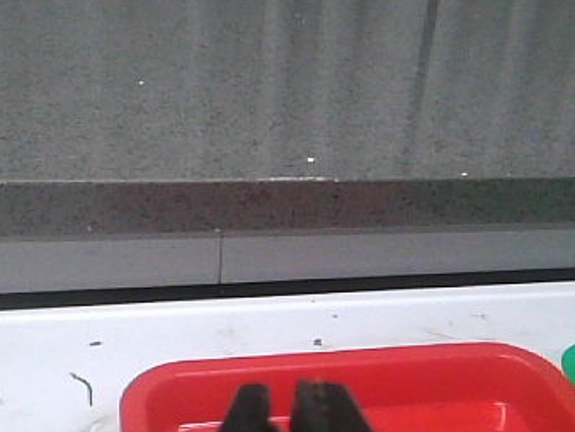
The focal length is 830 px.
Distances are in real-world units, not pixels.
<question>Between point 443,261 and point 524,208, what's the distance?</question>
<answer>Roughly 73 millimetres.</answer>
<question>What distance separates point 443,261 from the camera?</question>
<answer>Roughly 646 millimetres.</answer>
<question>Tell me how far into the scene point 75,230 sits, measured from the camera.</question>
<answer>Roughly 561 millimetres.</answer>
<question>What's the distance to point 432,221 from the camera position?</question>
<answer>Roughly 616 millimetres.</answer>
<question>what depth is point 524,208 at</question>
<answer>Roughly 625 millimetres.</answer>
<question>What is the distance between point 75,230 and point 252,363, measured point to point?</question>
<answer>Roughly 161 millimetres.</answer>
